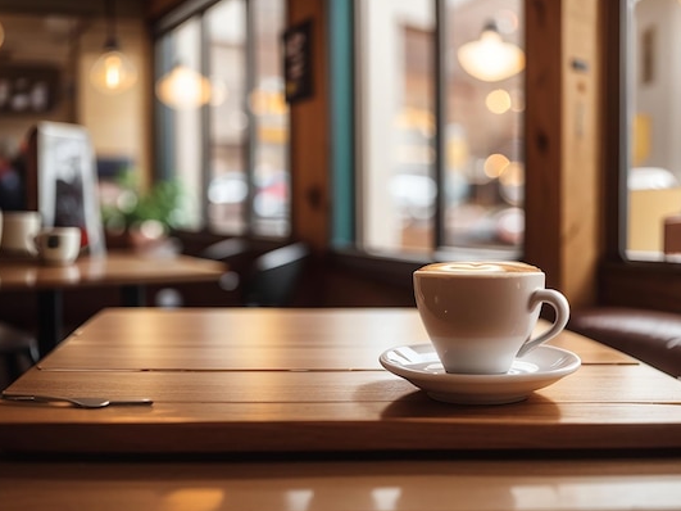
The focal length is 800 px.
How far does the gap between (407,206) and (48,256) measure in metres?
4.94

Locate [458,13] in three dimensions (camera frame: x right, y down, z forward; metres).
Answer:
(0.82, -1.67, 5.50)

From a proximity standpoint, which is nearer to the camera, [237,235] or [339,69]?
[339,69]

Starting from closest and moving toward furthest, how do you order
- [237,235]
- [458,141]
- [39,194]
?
[39,194] < [237,235] < [458,141]

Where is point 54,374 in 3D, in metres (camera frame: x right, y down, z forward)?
(-0.35, 0.14, 0.97)

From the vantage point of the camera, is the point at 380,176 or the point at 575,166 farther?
the point at 380,176

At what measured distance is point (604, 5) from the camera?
2.82 metres

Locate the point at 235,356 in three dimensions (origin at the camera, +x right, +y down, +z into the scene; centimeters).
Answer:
(-15, 14, 112)

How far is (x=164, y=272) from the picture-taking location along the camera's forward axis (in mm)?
2535

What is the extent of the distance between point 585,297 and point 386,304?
141cm

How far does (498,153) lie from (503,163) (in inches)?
12.2

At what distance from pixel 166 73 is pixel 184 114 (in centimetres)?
46

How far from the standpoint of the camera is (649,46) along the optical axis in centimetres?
309

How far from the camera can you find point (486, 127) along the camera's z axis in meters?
8.21

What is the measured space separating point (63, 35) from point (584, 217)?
270 inches

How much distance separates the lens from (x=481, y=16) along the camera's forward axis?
543 cm

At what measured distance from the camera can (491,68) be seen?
4.14m

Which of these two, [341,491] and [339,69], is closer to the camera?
[341,491]

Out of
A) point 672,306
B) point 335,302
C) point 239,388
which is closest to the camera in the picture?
point 239,388

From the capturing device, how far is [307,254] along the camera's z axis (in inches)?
168

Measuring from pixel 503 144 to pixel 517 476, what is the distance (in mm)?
7603

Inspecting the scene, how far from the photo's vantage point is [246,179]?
630cm

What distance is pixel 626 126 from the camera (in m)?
2.82
